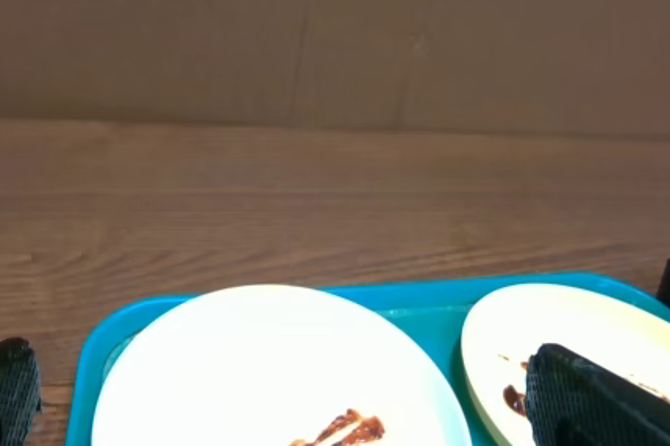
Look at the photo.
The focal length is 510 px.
- Is the yellow-green plate at x=633, y=350 closer to the image's left edge than to its right edge?
- no
- Is the claim 'the yellow-green plate at x=633, y=350 is not on the left side of the photo' correct?
- yes
